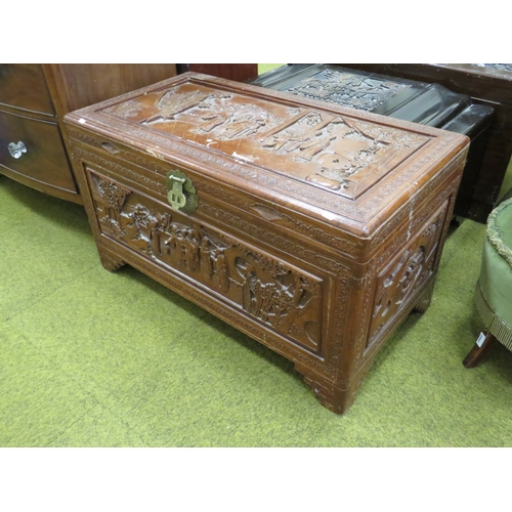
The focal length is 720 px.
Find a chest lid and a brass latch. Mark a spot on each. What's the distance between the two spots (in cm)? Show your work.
Chest lid: pixel (278, 143), depth ≈ 185.1 cm
Brass latch: pixel (180, 192), depth ≈ 183.9 cm
Offset in the image plane ≈ 27.8 cm
Depth offset = 185.1 - 183.9 = 1.2 cm
Total distance = √(offset in the image plane² + depth offset²) = √(27.8² + 1.2²) = 27.8 cm
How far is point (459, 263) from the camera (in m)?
2.390
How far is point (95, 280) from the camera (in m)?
2.358
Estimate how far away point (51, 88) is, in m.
2.121
